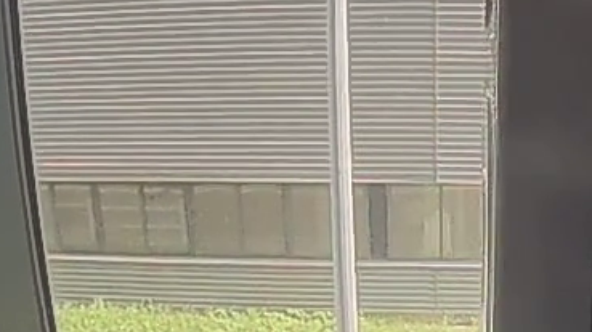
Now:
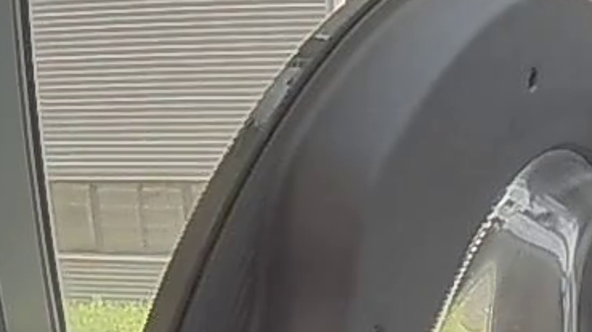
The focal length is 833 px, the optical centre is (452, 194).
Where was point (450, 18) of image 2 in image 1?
moved
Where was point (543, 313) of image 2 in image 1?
moved
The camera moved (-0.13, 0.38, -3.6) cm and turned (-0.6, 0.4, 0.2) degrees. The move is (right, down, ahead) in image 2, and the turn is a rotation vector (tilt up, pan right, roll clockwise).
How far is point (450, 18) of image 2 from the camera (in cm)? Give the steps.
Same point in image 1: it moved, so can't triangulate
Estimated depth ≈ 26.1 cm
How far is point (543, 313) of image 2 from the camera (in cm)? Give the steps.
Same point in image 1: it moved, so can't triangulate
Estimated depth ≈ 29.8 cm
